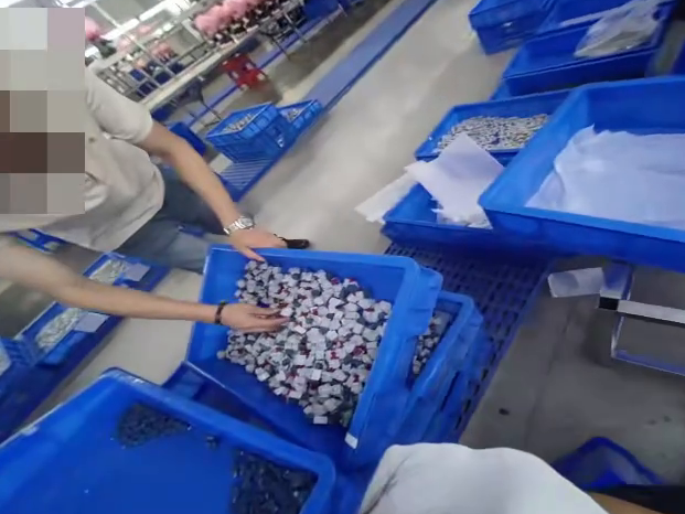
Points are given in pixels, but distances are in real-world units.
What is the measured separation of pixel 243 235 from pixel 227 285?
0.257 m

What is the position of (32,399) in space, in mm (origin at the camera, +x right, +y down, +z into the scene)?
(-1931, 1182, 2343)

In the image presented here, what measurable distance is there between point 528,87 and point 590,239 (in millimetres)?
1650

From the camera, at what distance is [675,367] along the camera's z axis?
0.747m

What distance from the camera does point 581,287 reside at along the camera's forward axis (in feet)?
3.498

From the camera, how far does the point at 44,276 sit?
67.2 cm

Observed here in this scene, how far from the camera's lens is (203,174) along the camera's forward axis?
765 millimetres

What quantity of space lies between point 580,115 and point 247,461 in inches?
40.64

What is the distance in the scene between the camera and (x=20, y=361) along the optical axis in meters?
2.366

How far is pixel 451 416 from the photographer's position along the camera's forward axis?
2.891 feet

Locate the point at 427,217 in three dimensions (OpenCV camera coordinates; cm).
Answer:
(30.2, -18.6, 121.9)

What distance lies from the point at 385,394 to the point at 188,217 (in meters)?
0.939

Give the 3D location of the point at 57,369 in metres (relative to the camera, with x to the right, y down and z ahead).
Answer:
(-1.836, 0.962, 2.408)

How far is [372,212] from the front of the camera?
174.8 centimetres

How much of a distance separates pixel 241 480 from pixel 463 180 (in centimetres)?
117.3

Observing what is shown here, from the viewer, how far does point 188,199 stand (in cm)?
114.4

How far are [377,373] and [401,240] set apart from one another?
886 millimetres

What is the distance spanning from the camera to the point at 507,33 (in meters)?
2.017
